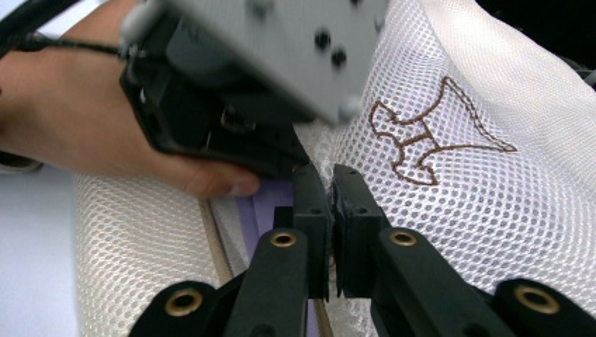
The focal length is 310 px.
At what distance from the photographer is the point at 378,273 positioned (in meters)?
0.071

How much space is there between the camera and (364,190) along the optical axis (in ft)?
0.300

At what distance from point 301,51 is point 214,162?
2.61 inches

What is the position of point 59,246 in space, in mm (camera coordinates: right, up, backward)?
(-130, -43, -166)

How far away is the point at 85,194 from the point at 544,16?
216.9 cm

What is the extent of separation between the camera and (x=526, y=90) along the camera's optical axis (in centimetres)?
29.5

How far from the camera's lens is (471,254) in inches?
5.94

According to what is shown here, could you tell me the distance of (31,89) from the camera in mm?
119

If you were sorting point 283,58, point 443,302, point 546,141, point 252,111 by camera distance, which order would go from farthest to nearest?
point 546,141, point 252,111, point 283,58, point 443,302

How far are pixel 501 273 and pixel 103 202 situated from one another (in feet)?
0.681

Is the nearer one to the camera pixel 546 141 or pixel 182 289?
pixel 182 289

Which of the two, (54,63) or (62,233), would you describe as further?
(62,233)

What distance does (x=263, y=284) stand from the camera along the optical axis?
57 mm

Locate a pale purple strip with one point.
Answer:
(263,204)

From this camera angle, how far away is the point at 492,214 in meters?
0.156

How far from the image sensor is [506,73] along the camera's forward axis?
0.305m

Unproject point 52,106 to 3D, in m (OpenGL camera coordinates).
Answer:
(-0.096, 0.025, -0.119)

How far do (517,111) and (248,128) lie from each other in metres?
0.273
